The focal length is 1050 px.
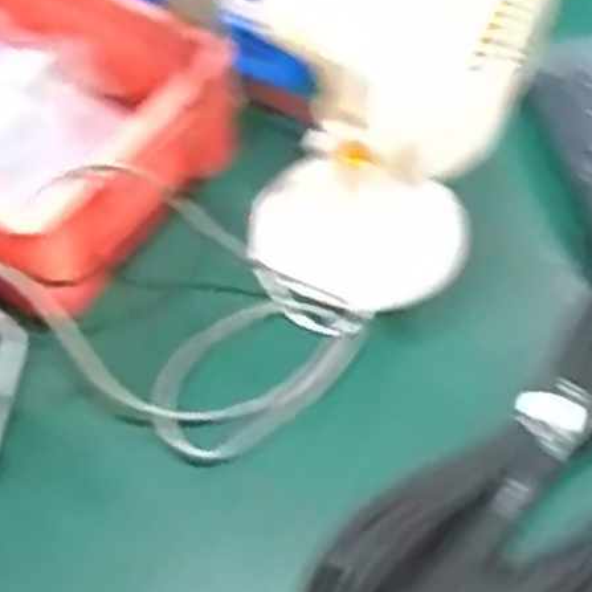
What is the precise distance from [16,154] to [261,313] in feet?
0.94

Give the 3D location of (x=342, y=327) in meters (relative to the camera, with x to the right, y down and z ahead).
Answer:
(0.039, 0.026, 0.868)

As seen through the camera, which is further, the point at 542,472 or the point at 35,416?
the point at 35,416

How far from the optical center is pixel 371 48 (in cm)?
72.8

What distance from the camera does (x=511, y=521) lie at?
0.74 metres

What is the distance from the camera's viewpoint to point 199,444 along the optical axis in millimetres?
825

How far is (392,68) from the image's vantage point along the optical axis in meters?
0.72

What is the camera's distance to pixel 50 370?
850 millimetres

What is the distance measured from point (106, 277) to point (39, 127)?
179 mm

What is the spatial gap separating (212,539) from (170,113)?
1.117ft

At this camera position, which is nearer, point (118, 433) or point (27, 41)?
point (118, 433)

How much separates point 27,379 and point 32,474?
77 mm

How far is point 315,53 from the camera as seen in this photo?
765 millimetres

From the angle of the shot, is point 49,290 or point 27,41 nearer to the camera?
point 49,290

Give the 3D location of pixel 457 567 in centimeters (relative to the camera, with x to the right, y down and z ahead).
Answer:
(11.2, 18.8, 72.3)

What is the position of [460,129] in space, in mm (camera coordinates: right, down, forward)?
(113, -115, 713)

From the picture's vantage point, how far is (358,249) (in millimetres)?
906

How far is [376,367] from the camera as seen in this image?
83.4cm

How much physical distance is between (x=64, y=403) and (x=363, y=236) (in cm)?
28.4

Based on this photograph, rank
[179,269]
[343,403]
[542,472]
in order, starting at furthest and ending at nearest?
[179,269]
[343,403]
[542,472]

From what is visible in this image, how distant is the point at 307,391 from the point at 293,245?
0.14m

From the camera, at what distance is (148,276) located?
92.5 cm

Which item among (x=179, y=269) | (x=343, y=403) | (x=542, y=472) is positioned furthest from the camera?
(x=179, y=269)
